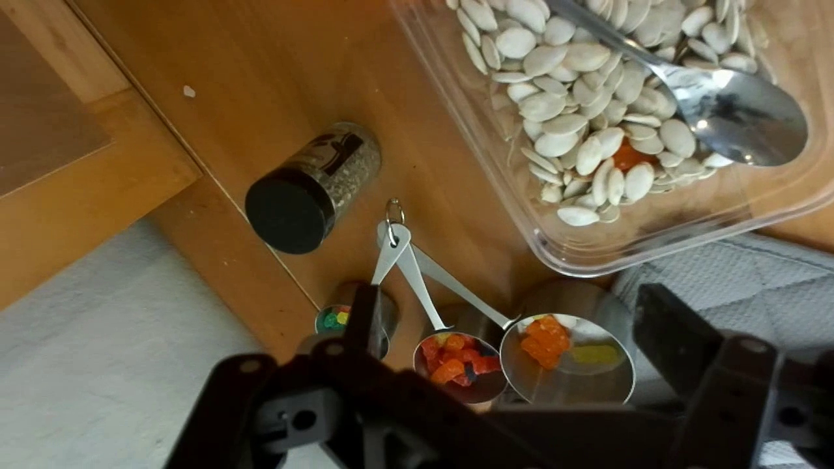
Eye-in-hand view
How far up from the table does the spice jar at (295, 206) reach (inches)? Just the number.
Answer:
3.5
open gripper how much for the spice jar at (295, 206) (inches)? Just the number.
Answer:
1.6
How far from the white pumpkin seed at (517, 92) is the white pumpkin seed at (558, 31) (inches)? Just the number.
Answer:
1.2
